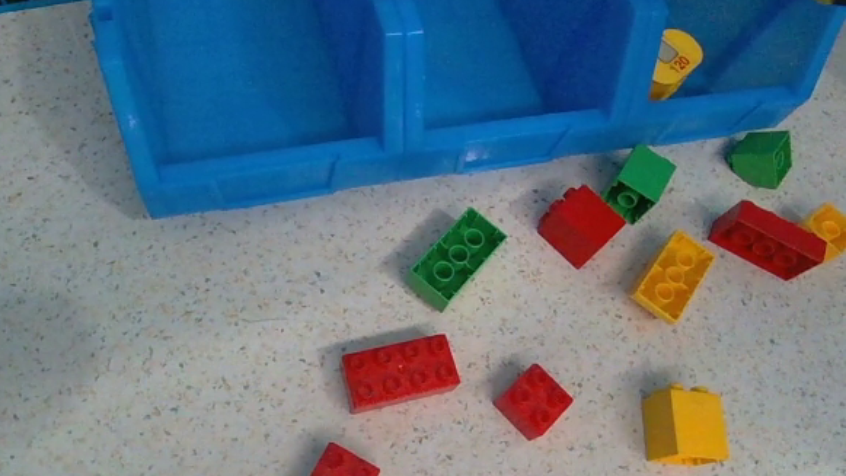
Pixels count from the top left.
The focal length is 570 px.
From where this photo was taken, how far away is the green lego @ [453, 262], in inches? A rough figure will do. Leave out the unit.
14

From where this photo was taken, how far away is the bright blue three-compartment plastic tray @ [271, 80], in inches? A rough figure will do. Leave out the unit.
16

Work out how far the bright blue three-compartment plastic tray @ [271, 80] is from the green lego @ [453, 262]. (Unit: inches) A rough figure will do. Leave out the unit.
8

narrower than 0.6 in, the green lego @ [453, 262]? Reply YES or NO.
NO

